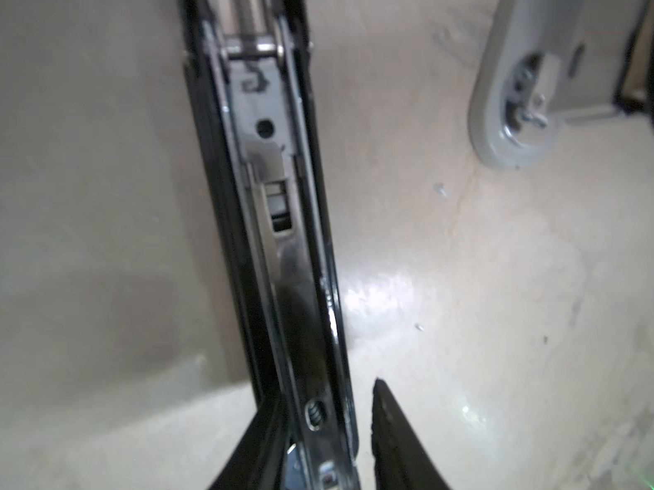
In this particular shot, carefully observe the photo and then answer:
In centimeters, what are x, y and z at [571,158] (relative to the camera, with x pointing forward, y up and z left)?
(11.5, 3.4, -10.2)

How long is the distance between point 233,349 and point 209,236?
0.126ft

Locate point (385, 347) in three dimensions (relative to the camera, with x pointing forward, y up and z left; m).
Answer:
(0.115, -0.039, -0.024)

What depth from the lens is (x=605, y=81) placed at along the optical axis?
68 millimetres

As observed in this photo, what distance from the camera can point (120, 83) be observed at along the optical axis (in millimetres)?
71

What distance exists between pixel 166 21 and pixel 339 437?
120 millimetres

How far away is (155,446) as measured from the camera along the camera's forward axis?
10.1cm

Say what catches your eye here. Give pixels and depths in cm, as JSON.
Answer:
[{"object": "table", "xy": [382, 297], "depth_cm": 10.8}]

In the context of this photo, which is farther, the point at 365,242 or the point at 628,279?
the point at 628,279

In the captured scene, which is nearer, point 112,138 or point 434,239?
point 112,138

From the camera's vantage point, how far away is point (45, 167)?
0.234 ft

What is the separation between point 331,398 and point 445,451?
0.322ft

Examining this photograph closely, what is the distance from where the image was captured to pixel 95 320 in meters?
0.084

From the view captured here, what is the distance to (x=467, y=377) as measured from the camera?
0.435 feet

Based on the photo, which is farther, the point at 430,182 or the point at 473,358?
the point at 473,358

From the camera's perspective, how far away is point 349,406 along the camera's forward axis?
8.9 cm

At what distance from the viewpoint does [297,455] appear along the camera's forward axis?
86 millimetres

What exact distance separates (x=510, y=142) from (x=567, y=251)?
69 mm
